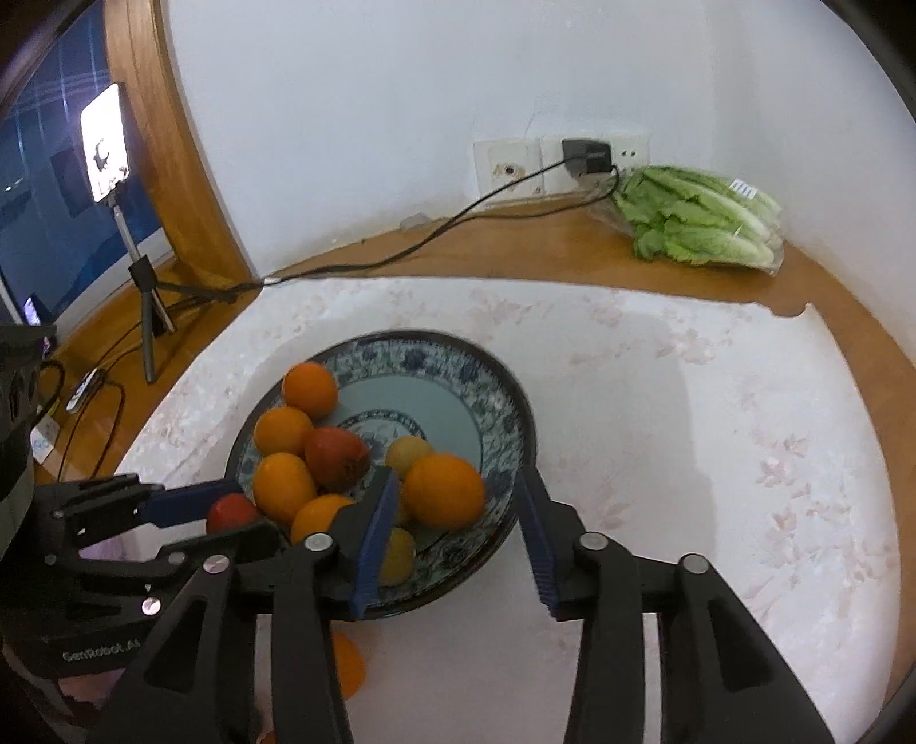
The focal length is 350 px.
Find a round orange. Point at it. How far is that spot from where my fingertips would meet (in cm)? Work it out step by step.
Where the fingertips would meet: pixel (461, 482), depth: about 12.9 cm
Round orange: pixel (443, 491), depth: about 13.2 cm
Ahead = object depth - fingertip depth = 13.2 - 12.9 = 0.3 cm
Right of the fingertips: about -0.7 cm
Down from the fingertips: about 0.5 cm
Straight-line distance = sqrt(ahead^2 + right^2 + down^2) = sqrt(0.3^2 + (-0.7)^2 + 0.5^2) = 0.9 cm
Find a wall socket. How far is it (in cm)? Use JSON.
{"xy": [628, 146], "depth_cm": 37.8}
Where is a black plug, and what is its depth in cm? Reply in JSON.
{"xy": [587, 156], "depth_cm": 32.6}
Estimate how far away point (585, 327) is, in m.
0.233
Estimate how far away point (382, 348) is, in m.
0.230
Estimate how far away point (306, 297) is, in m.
0.339
